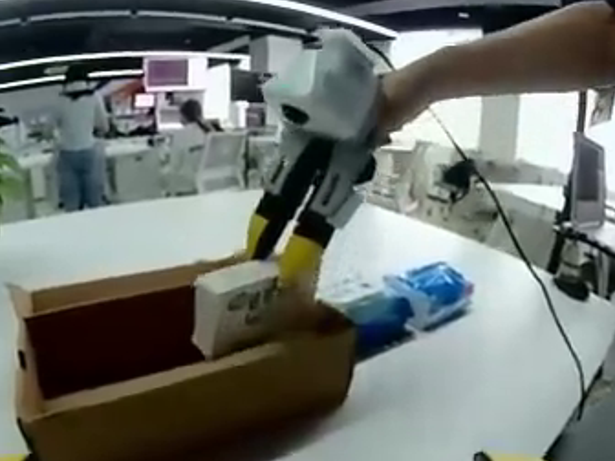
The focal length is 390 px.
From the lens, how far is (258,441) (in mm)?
302

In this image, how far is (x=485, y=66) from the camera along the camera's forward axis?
0.956ft

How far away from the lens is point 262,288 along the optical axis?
299 millimetres

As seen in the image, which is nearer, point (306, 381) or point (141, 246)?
point (306, 381)

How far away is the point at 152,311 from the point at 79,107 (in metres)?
2.64

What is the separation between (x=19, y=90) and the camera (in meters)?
4.97

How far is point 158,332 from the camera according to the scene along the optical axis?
38.0cm

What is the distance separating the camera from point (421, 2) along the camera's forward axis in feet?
14.21

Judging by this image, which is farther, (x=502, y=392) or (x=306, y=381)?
(x=502, y=392)

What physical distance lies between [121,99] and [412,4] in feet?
15.43

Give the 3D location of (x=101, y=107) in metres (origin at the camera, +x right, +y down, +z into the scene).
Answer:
(-1.494, -0.991, 2.531)

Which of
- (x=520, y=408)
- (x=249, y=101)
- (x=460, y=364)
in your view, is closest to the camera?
(x=520, y=408)

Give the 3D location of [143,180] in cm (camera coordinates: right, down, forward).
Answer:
(-139.2, -47.0, 313.4)

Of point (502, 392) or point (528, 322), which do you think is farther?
point (528, 322)

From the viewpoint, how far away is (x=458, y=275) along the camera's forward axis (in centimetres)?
58.7

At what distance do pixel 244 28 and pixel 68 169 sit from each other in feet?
15.77

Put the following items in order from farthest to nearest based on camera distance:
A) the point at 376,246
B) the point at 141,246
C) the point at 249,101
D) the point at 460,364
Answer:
the point at 249,101
the point at 376,246
the point at 141,246
the point at 460,364

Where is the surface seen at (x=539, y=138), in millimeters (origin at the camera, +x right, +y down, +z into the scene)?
(2932, -1259, 4180)

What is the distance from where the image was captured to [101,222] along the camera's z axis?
0.90m

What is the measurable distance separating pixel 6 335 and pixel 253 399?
0.38 meters

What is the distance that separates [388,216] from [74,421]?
1.03 meters

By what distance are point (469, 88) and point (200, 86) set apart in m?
3.59

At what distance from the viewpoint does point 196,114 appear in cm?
311.3
